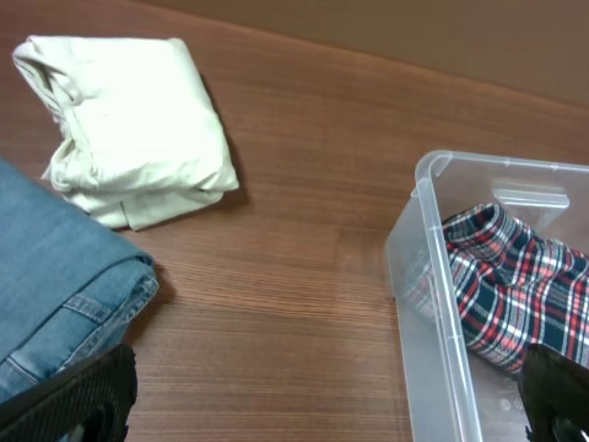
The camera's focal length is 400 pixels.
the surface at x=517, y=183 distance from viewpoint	35.6 cm
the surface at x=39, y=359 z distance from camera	29.2 cm
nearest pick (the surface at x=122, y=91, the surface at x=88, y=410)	the surface at x=88, y=410
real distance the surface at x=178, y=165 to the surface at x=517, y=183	31.2 cm
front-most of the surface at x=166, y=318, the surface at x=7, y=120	the surface at x=166, y=318
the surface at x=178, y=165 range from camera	36.6 cm
